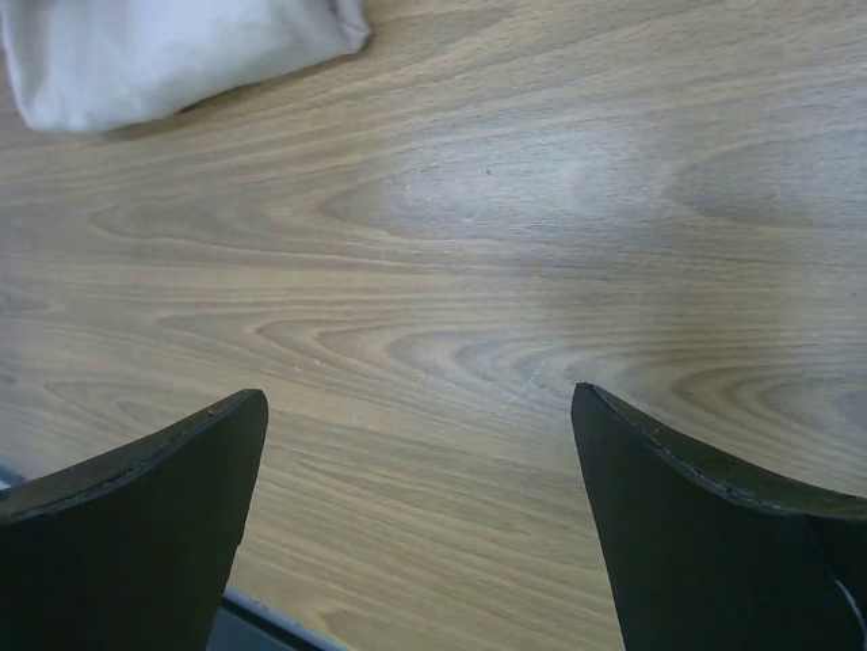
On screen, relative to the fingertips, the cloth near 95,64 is higher.
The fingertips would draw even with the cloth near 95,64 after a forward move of 21.4 centimetres.
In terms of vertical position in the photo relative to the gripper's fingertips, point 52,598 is further down.
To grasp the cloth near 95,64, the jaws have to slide left.
